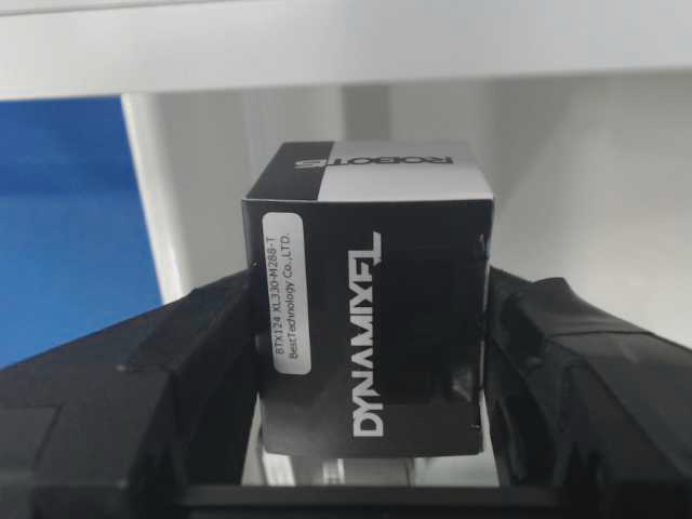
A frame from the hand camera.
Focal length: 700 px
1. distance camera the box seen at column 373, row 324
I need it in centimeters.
13.6 centimeters
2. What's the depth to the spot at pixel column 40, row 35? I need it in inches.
5.1 inches
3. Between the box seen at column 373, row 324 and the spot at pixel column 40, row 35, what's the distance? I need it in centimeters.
8.3 centimeters
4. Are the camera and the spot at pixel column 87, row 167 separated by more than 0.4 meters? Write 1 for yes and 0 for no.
0
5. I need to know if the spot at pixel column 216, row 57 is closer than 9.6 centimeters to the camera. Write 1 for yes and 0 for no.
0
